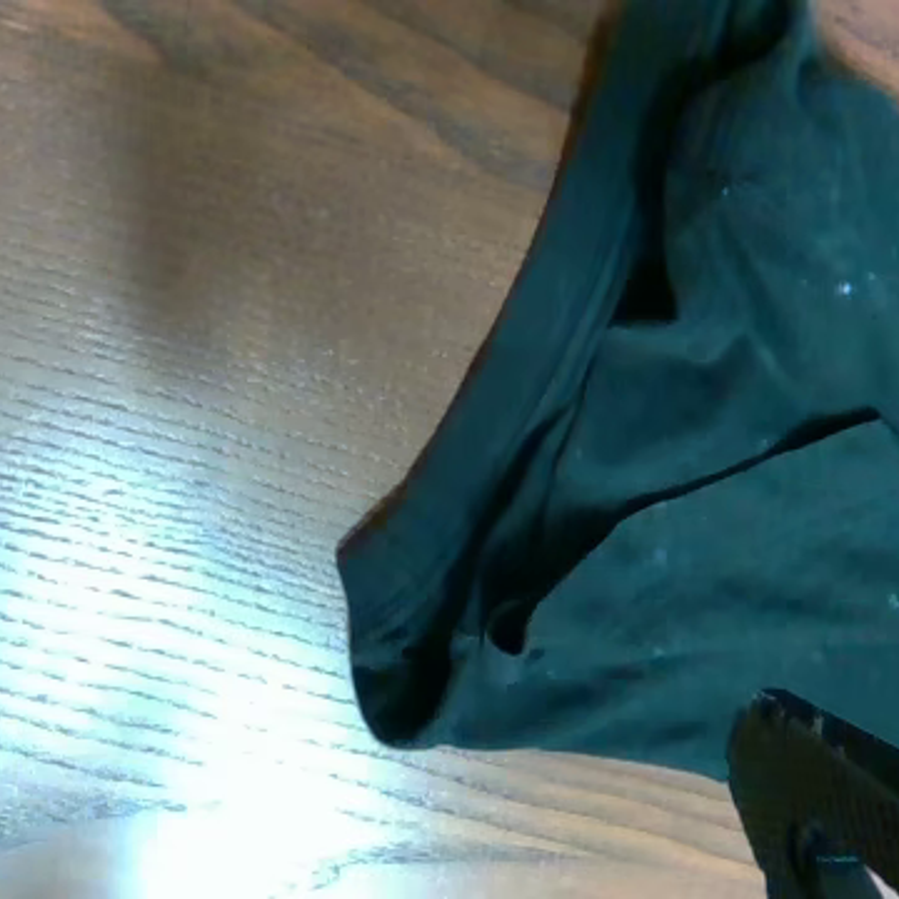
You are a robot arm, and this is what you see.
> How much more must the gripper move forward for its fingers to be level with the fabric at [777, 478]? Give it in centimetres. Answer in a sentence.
The approach-axis offset between the TCP and the fabric at [777, 478] is 12.8 cm.
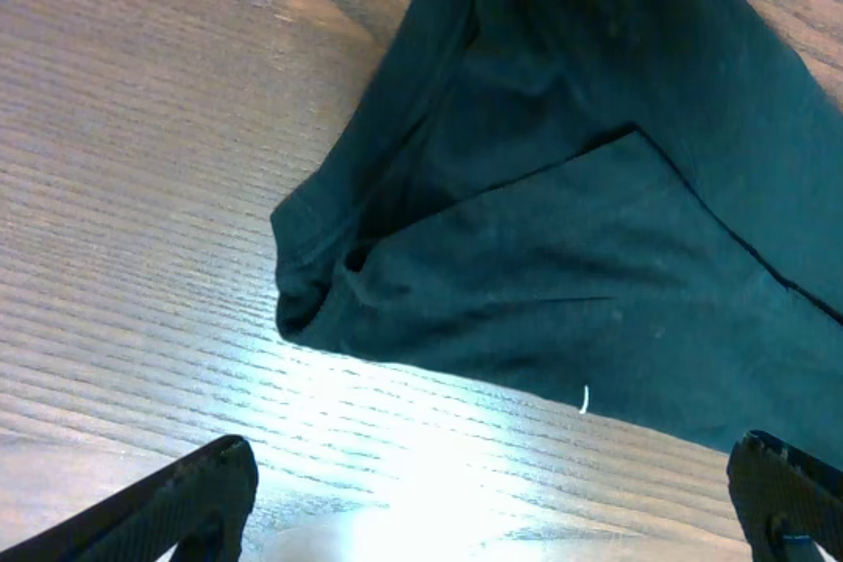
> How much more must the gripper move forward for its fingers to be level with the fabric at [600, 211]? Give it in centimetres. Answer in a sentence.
The approach-axis offset between the TCP and the fabric at [600, 211] is 12.7 cm.
